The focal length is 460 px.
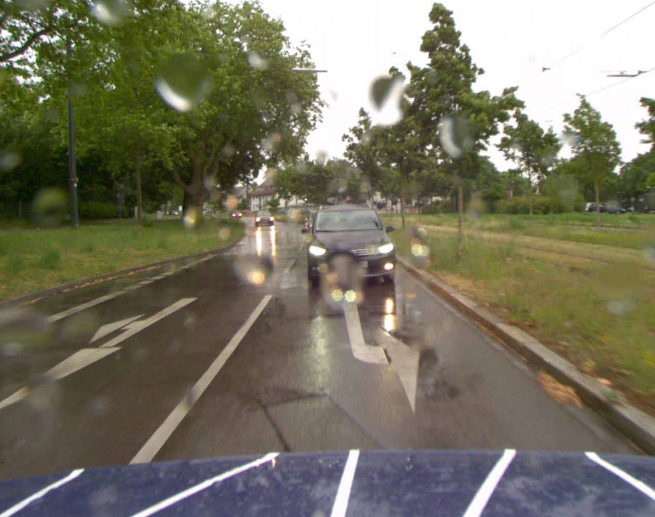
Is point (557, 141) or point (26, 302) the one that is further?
point (557, 141)

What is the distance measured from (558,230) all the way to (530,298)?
55.7ft

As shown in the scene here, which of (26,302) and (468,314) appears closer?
(468,314)

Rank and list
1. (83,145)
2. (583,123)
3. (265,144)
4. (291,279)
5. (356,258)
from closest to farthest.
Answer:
(356,258) → (291,279) → (583,123) → (83,145) → (265,144)

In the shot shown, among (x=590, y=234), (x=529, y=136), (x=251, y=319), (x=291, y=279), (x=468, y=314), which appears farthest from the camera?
(x=529, y=136)

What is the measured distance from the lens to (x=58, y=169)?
31.6 m

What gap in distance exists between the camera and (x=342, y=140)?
2491 cm

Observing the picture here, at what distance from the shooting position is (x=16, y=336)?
280 inches

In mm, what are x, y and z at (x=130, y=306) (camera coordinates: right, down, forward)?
(-3614, 850, 8896)

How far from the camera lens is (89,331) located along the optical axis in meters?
7.16

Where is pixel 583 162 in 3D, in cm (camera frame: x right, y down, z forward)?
(1177, -440, 2005)

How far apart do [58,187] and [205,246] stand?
1651 cm

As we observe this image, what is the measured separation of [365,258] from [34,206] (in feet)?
93.5

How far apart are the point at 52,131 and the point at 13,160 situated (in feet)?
14.5

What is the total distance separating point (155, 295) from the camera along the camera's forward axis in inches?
388

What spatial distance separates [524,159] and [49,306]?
2435 centimetres

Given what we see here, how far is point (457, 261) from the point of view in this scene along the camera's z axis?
10.9 metres

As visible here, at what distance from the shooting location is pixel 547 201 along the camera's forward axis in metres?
45.3

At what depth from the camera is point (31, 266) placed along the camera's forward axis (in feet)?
37.4

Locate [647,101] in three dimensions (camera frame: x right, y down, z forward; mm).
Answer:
(11617, -5667, 15556)

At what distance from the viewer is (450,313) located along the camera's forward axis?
23.2ft

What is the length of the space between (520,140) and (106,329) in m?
24.4

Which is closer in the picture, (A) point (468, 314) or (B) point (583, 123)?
(A) point (468, 314)
